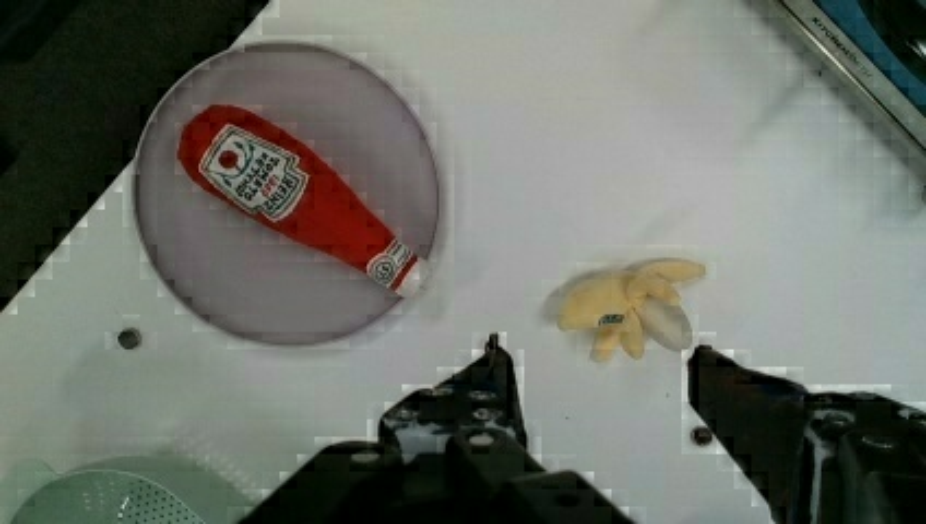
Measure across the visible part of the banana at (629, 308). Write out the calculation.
Real span ≈ 7.8 cm
Opposite edges: (620, 267), (640, 357)
Apparent span = √((640 - 620)² + (357 - 267)²) = 92 px
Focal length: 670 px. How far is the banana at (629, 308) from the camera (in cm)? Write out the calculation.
Depth = focal length × real span / apparent span = 670 × 7.8 / 92 = 56.8 cm
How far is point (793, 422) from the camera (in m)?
0.139
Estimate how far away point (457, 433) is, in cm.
11.3
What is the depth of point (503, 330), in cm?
58.2
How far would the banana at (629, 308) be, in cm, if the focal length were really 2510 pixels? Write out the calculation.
Depth = focal length × real span / apparent span = 2510 × 7.8 / 92 = 212.8 cm
